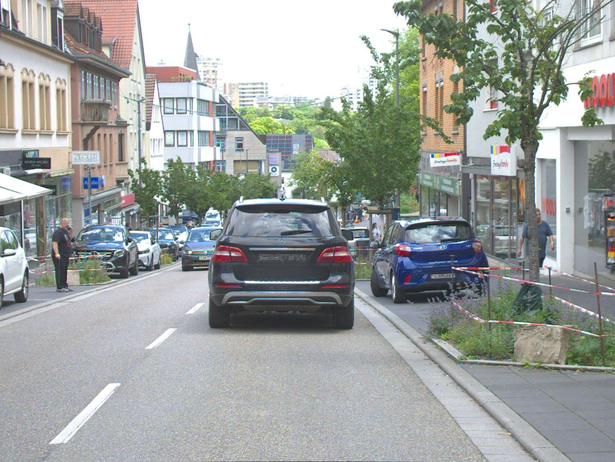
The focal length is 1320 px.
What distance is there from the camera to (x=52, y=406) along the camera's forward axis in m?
10.6

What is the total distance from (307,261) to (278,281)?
44 cm

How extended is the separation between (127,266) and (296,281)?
23814 millimetres

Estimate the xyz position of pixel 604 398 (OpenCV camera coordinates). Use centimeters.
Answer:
(237, 132, 1050)

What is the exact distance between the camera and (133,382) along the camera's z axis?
11.7 meters

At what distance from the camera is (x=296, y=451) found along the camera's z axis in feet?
27.8

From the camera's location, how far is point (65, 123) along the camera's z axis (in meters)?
54.2

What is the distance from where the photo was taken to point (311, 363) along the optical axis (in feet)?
43.5

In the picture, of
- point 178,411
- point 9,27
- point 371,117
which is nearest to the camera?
point 178,411

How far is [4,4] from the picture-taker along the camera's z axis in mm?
41858

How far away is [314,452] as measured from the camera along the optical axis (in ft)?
27.5

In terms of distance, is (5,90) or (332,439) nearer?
(332,439)

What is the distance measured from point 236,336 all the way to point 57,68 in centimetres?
3831

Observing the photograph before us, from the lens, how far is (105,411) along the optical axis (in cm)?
1019

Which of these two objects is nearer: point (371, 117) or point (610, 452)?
point (610, 452)

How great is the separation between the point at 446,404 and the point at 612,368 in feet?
7.71

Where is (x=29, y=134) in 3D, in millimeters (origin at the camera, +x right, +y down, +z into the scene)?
(-9814, -3354, 46346)

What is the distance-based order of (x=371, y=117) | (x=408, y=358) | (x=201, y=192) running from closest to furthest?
1. (x=408, y=358)
2. (x=371, y=117)
3. (x=201, y=192)

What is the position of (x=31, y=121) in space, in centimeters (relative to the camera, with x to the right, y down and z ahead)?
(-982, -385, 4682)

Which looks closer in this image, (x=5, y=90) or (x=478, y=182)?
(x=5, y=90)

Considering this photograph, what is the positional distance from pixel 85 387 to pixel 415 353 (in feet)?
14.3

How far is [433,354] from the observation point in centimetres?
1448

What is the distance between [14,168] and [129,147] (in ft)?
108
